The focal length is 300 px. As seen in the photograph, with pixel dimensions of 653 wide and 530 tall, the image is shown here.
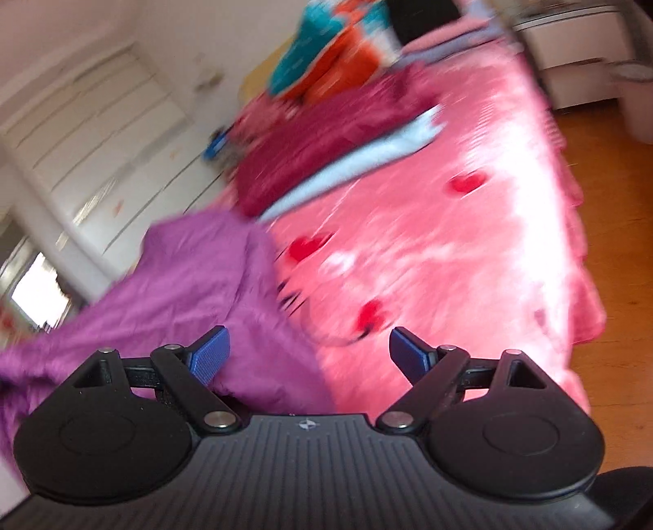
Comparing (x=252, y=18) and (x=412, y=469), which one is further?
(x=252, y=18)

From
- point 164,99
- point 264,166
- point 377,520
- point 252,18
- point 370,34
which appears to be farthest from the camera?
point 164,99

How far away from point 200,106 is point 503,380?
3.06m

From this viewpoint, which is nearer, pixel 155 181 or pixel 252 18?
pixel 252 18

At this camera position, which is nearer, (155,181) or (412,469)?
(412,469)

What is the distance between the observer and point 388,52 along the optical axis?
1.00m

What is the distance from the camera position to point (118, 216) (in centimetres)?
201.3

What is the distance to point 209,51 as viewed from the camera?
6.128ft

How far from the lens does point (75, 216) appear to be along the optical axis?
1776 millimetres

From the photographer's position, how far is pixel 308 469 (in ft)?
0.15

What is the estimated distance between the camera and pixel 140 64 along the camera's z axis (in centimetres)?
200.5

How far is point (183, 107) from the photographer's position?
2.43 meters

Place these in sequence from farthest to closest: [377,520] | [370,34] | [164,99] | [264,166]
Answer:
1. [164,99]
2. [370,34]
3. [264,166]
4. [377,520]

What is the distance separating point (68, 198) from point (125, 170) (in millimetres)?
561

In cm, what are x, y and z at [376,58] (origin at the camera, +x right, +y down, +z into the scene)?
(20.7, -87.3, 98.6)

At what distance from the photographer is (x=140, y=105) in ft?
6.79

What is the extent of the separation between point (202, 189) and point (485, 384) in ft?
9.16

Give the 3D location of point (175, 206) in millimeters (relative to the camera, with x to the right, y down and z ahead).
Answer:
(-1287, -587, 2336)

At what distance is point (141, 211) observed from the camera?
2.14 meters

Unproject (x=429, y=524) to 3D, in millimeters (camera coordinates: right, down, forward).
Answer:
(16, 40, 34)

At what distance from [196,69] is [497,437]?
2.96 metres

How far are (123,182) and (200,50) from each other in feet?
4.25

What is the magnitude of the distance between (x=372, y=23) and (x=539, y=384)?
1.44 metres
